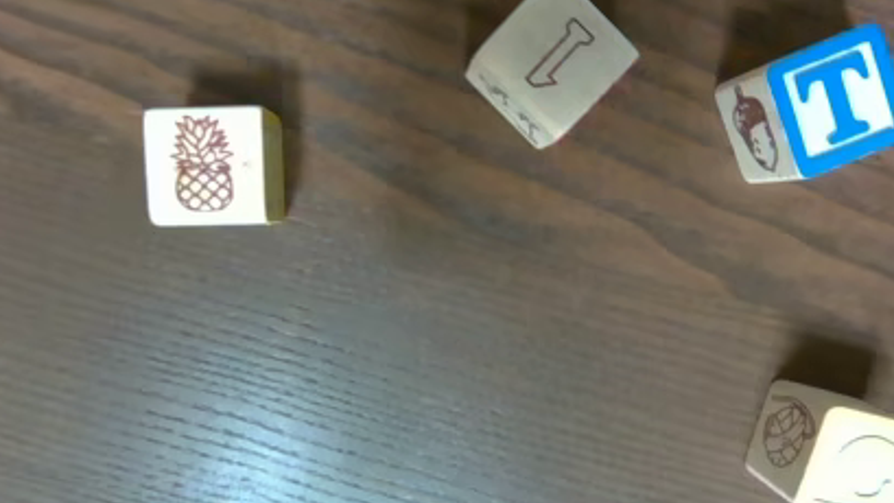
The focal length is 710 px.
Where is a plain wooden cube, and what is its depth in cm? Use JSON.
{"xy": [554, 57], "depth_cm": 17.5}
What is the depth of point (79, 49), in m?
0.206
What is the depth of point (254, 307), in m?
0.215
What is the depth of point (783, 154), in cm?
18.1
